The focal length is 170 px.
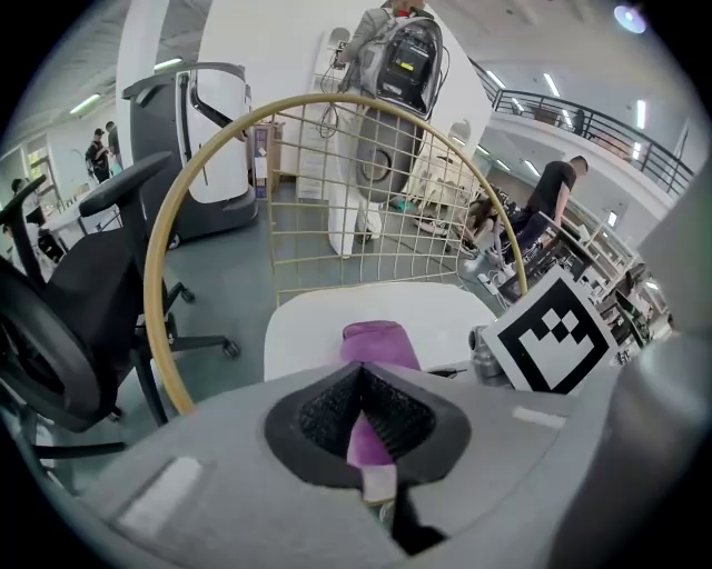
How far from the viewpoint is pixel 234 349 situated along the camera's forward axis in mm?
491

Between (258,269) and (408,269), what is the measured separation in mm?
949

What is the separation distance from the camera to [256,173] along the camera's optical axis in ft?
3.894

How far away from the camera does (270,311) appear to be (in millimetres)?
676

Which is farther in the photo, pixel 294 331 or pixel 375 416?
pixel 294 331

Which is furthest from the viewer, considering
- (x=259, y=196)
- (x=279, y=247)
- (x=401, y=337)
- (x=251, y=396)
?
(x=259, y=196)

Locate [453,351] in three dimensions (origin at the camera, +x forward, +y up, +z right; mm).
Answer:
(240, -117, 156)

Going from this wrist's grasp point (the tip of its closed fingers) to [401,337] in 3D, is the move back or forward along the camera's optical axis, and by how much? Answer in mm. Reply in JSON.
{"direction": "forward", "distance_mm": 58}

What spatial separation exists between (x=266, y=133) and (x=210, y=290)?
4.143ft

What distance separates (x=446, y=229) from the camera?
1.624m

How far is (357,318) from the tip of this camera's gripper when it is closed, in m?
0.133

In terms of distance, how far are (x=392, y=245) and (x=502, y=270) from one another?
1.416 m

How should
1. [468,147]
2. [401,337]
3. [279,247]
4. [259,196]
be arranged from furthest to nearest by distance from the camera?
[468,147]
[259,196]
[279,247]
[401,337]

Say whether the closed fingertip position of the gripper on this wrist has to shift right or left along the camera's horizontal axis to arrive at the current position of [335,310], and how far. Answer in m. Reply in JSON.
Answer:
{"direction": "left", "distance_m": 0.039}

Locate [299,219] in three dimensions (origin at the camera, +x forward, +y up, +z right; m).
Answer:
(1.254, 0.484, -0.457)

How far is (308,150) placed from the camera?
1.258 m

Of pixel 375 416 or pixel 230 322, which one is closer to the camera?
pixel 375 416

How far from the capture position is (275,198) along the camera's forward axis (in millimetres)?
1435

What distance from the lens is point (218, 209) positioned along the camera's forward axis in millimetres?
795

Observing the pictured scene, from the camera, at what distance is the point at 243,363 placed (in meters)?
0.500

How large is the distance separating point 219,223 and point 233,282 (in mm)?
463

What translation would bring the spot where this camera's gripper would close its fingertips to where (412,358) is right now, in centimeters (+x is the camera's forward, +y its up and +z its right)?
(3.9, -2.2, 4.5)

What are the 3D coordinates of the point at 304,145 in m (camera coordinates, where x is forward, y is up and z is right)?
(1.219, 1.205, -0.472)

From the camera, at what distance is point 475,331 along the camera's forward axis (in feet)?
0.392

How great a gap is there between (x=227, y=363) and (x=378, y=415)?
659 millimetres

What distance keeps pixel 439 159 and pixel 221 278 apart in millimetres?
2705

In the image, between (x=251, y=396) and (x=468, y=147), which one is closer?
(x=251, y=396)
